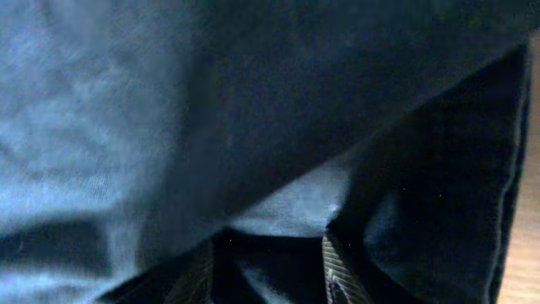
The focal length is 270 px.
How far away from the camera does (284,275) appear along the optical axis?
0.103m

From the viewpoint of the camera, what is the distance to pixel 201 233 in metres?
0.102

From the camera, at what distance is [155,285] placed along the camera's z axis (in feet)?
0.200

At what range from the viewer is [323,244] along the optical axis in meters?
0.094

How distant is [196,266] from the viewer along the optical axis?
7.5cm

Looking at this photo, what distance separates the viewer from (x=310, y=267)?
102mm

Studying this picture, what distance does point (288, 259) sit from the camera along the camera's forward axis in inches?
4.05
